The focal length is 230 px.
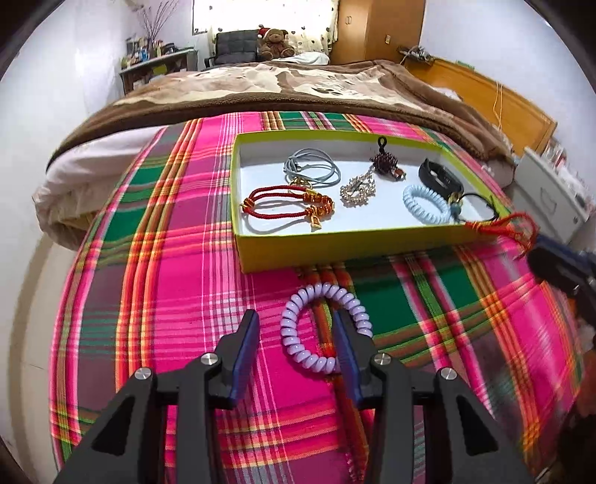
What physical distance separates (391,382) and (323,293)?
0.077 metres

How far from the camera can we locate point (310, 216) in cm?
17.2

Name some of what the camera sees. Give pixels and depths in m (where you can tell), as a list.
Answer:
- yellow-green tray [335, 249]: 0.138 m
- black band [440, 178]
- plaid cloth [148, 298]: 0.125 m
- red cord bracelet [287, 203]
- pale blue spiral tie [427, 205]
- lilac spiral hair tie [324, 328]

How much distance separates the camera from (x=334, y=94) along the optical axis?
0.717 meters

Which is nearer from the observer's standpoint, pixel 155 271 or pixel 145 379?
pixel 145 379

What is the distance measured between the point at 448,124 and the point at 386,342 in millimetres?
698

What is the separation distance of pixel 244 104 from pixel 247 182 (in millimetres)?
348

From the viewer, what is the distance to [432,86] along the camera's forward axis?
40.64 inches

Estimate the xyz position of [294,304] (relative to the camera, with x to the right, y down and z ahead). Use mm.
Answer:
(0, 27, 129)

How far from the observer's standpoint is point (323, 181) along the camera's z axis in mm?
200

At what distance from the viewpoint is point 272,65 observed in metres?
1.185

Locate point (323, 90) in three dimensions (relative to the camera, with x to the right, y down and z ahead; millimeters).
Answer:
(116, -670, 741)

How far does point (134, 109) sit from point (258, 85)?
508 mm

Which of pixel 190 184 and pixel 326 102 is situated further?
pixel 326 102

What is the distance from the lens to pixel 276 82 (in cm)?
80.6

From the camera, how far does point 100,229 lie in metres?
0.154

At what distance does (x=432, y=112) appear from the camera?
753mm

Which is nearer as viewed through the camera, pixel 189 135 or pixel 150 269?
pixel 150 269
